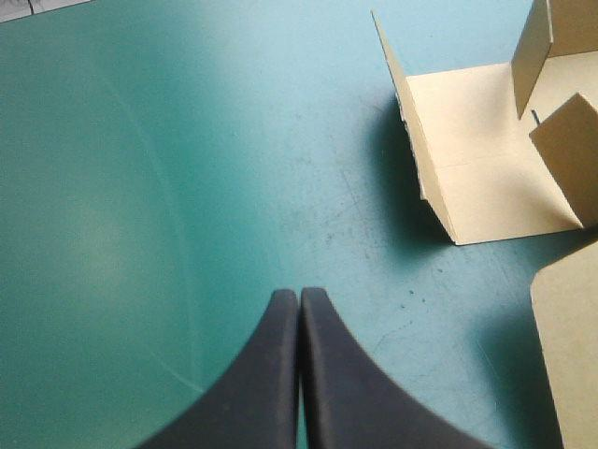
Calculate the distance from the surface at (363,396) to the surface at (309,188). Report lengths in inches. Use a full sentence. The surface at (363,396) and the surface at (309,188) are 12.8 inches apart.
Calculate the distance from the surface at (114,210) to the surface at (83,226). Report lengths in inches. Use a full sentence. The surface at (114,210) and the surface at (83,226) are 1.1 inches apart.
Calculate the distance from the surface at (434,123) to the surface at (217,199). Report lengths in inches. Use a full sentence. The surface at (434,123) and the surface at (217,199) are 8.0 inches apart.
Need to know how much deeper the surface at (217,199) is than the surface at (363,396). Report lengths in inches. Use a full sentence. The additional distance from the camera to the surface at (217,199), beyond the surface at (363,396), is 12.7 inches.
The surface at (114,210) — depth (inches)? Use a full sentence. The camera is separated from the surface at (114,210) by 15.5 inches.
